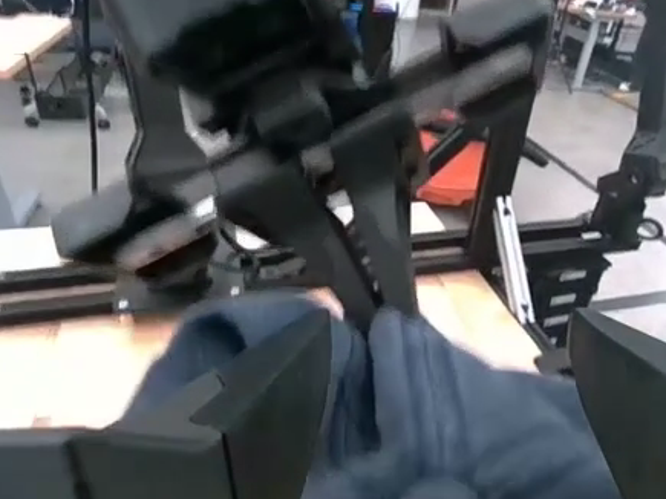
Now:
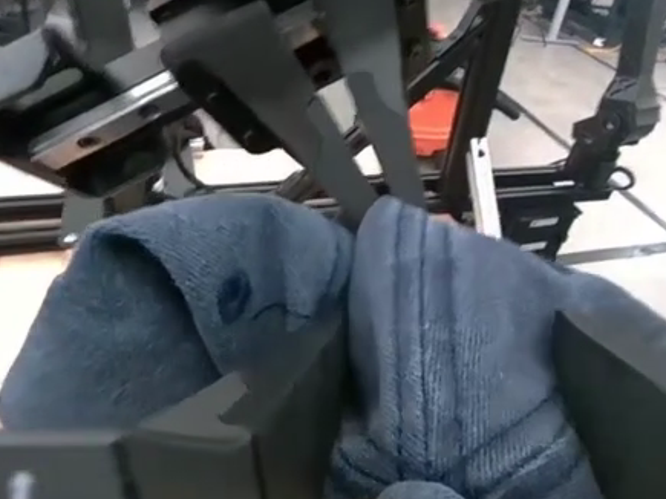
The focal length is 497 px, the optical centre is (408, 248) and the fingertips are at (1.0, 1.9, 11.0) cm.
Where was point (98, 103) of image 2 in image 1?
[161, 216]
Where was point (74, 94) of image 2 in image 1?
[148, 217]
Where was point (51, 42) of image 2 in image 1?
[135, 190]
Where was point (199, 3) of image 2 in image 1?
[245, 153]
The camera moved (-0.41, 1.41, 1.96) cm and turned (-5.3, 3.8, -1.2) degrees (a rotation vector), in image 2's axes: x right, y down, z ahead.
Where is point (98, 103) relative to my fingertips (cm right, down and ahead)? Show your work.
Same point in image 1: (161, 216)
Lens distortion: small
Without the rotation = (161, 216) rotated by (5.3, -3.8, 1.2) degrees = (117, 162)
Shift in y = 162 - 103 = 59 px
Pixels from centre = 162 - 248 = -86 px
Depth = (focal length × move down - pixels from centre × move ahead) / shift = (497 × 1.41 - (-86) × 1.96) / 59 = (700.77 - (-168.56)) / 59 = 869.33 / 59 = 14.7 cm
Right of the camera = (x - centre x) × depth / focal length = (98 - 408) × 14.7 / 497 = -9.2 cm
Down from the camera = (y - centre y) × depth / focal length = (103 - 248) × 14.7 / 497 = -4.3 cm
Offset = (right, down, depth) - fingertips = (-9.2, -4.3, 14.7) - (1.0, 1.9, 11.0) = (-10.2, -6.2, 3.7) cm
Between the fingers? no
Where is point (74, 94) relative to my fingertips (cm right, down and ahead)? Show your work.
Same point in image 1: (148, 217)
Lens distortion: small
Without the rotation = (148, 217) rotated by (5.3, -3.8, 1.2) degrees = (103, 162)
Shift in y = 162 - 94 = 68 px
Pixels from centre = 162 - 248 = -86 px
Depth = (focal length × move down - pixels from centre × move ahead) / shift = (497 × 1.41 - (-86) × 1.96) / 68 = (700.77 - (-168.56)) / 68 = 869.33 / 68 = 12.8 cm
Right of the camera = (x - centre x) × depth / focal length = (74 - 408) × 12.8 / 497 = -8.6 cm
Down from the camera = (y - centre y) × depth / focal length = (94 - 248) × 12.8 / 497 = -4.0 cm
Offset = (right, down, depth) - fingertips = (-8.6, -4.0, 12.8) - (1.0, 1.9, 11.0) = (-9.6, -5.9, 1.8) cm
Between the fingers? no
